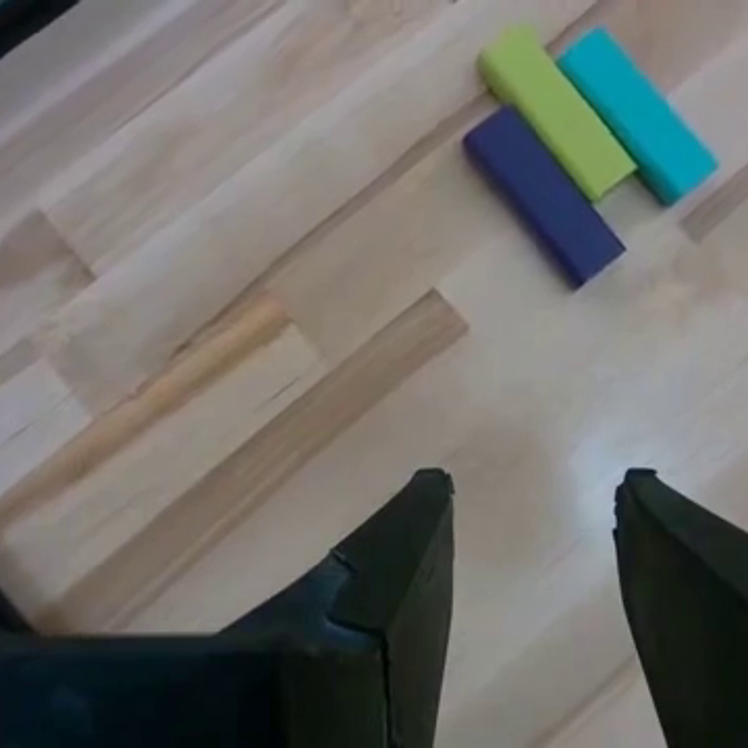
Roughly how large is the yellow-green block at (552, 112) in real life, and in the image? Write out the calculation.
Real span ≈ 7.6 cm
Edge pixels: (497, 40), (611, 189)
Span in the image = √((611 - 497)² + (189 - 40)²) = 188 px
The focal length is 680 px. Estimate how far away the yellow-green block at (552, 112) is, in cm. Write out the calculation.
Depth = focal length × real span / span in the image = 680 × 7.6 / 188 = 27.5 cm
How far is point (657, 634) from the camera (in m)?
0.086
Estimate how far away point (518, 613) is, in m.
0.267
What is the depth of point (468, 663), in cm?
26.5
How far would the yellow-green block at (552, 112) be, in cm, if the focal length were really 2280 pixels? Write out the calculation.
Depth = focal length × real span / span in the image = 2280 × 7.6 / 188 = 92.2 cm
